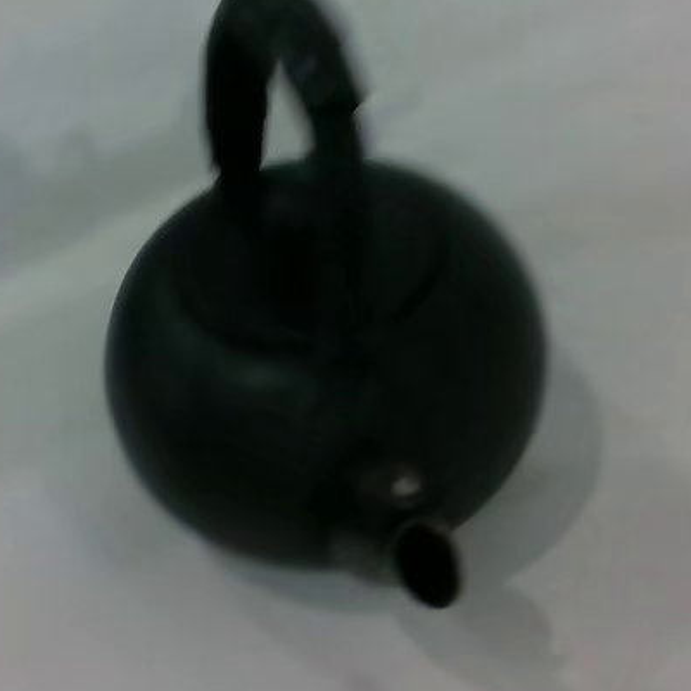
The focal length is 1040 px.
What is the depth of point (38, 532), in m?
0.33
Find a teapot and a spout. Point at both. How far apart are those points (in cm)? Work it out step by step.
Teapot: at (322, 398), depth ≈ 25.2 cm
Spout: at (415, 557), depth ≈ 23.2 cm
Gap in the image plane ≈ 3.8 cm
Depth gap = 25.2 − 23.2 = 2.0 cm
Distance = √(gap in the image plane² + depth gap²) = √(3.8² + 2.0²) = 4.3 cm
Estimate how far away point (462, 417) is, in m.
0.26
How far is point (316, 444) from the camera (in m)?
0.25
